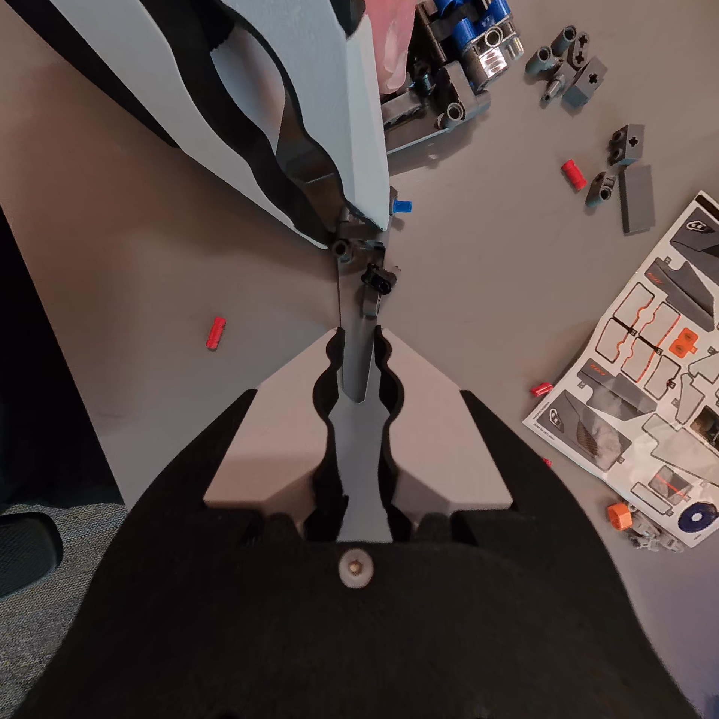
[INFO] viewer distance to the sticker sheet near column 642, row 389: 17cm
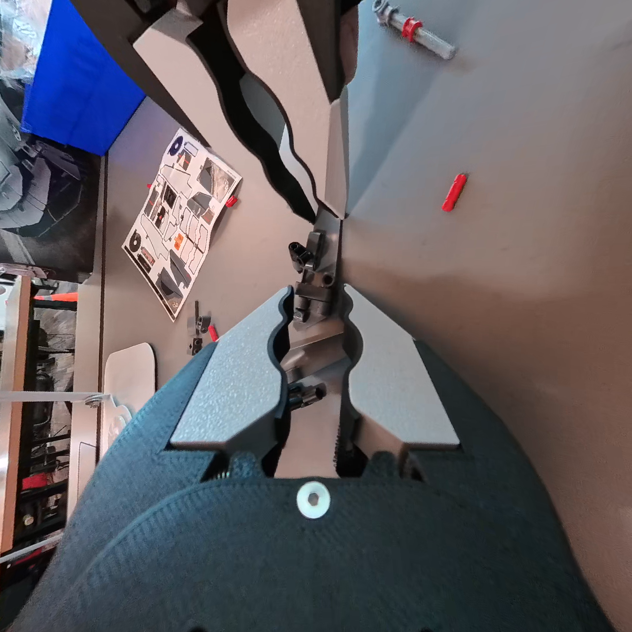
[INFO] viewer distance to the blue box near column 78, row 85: 35cm
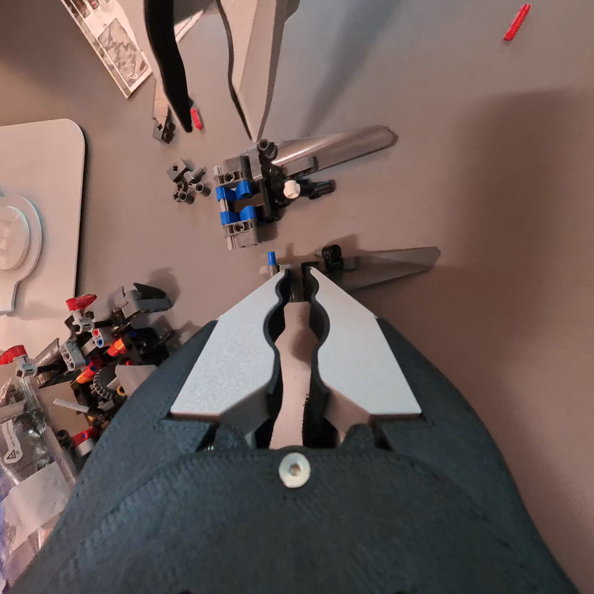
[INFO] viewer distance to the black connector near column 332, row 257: 14cm
